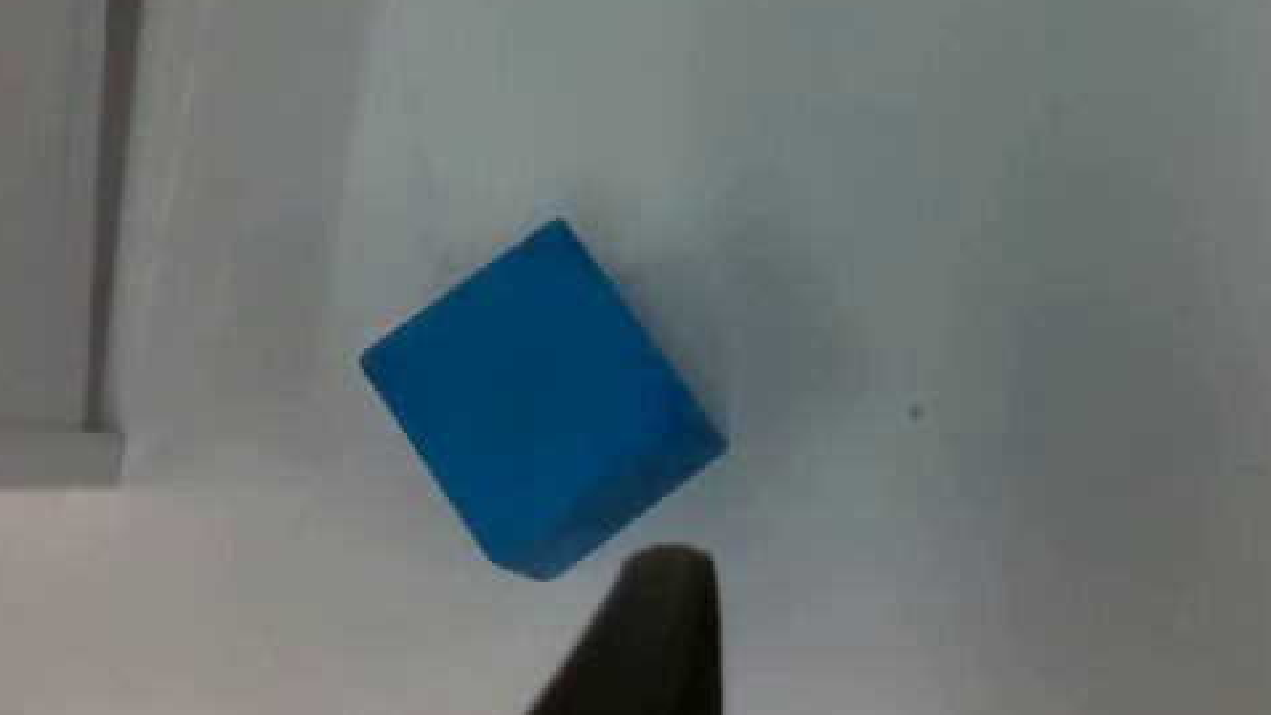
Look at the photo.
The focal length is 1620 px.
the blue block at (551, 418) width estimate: 2 in
